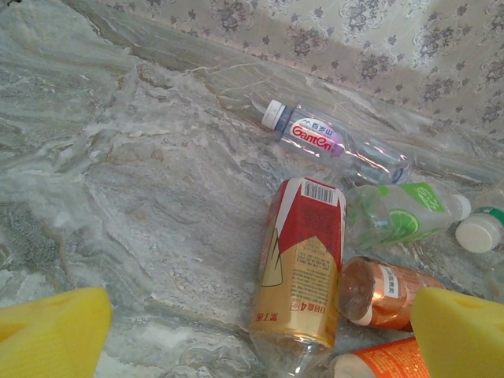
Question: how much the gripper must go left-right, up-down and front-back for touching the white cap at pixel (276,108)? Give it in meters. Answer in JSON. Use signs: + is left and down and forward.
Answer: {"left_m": -0.02, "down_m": 0.00, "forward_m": 0.29}

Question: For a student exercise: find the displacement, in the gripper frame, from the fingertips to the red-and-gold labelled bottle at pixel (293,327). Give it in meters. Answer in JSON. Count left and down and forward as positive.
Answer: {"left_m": -0.02, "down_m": 0.11, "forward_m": 0.08}

